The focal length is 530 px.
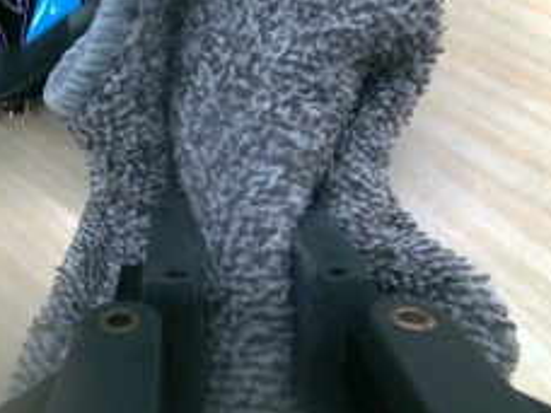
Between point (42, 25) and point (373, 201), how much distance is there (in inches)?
3.15

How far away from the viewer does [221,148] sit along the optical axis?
0.251 ft

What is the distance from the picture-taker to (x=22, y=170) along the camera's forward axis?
13.1 centimetres

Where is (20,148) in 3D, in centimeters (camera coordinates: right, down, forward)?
(-6.8, -1.6, 13.3)

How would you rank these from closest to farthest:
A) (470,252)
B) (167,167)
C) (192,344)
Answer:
(192,344) → (167,167) → (470,252)

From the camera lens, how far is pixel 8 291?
0.121m

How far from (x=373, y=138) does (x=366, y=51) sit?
0.047 ft

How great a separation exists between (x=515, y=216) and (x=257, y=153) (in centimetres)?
7.9

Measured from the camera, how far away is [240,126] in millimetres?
76

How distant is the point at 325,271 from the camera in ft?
0.219

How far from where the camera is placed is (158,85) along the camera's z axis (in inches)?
3.23

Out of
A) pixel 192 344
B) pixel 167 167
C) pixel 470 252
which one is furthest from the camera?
pixel 470 252

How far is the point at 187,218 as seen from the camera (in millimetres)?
77

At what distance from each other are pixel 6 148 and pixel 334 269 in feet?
0.345

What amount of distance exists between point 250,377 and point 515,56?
4.41 inches

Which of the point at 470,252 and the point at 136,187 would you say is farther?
the point at 470,252

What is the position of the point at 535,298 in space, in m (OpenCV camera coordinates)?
(0.055, 0.020, 0.124)

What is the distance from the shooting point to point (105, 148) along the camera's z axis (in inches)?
3.27

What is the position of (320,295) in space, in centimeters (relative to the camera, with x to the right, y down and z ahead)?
(0.5, 1.1, 6.7)

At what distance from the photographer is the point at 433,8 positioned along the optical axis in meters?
0.088

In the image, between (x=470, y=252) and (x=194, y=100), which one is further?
(x=470, y=252)
